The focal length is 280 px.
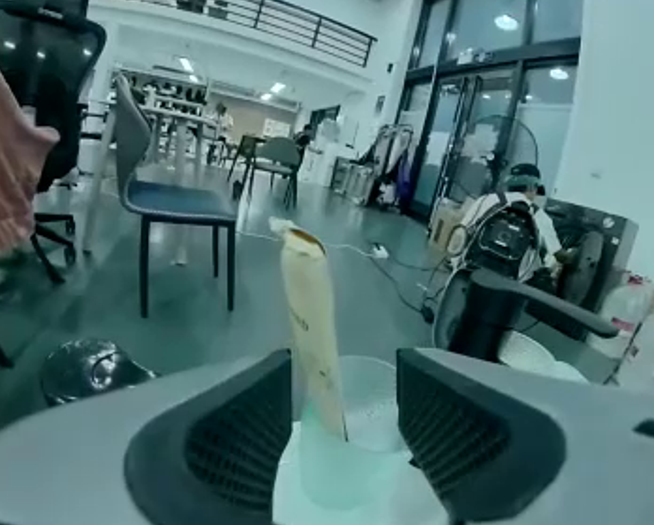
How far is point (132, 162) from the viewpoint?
2.339ft

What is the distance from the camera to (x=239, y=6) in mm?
3937

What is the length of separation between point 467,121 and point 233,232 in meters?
3.811

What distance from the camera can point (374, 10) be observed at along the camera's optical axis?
470.6 centimetres

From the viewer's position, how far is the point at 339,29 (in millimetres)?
4699

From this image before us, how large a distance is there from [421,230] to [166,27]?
5569mm

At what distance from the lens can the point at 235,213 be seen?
102.4 centimetres

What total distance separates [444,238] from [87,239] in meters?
2.953

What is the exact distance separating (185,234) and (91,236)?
48.0 centimetres

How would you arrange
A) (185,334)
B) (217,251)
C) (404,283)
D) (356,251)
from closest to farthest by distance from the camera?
(185,334) < (217,251) < (404,283) < (356,251)

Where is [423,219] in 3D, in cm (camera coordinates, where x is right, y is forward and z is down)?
(150.7, 420.3, -65.0)

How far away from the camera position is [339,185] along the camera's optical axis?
532.5 centimetres

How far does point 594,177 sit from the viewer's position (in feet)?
5.942

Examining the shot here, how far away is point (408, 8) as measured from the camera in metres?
3.982

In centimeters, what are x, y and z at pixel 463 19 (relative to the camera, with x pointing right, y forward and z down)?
(223.0, 327.4, -390.1)

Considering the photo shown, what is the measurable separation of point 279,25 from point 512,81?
453.8 centimetres

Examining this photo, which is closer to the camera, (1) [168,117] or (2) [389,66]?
(1) [168,117]

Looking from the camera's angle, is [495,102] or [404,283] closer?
[404,283]

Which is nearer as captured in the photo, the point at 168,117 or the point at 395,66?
the point at 168,117

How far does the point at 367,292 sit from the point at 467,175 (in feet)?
9.106

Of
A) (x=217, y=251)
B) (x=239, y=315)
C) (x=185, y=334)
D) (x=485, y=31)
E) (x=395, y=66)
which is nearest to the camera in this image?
(x=185, y=334)

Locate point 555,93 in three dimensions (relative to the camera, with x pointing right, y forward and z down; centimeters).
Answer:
(257.5, 224.1, -181.0)

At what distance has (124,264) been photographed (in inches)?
48.40
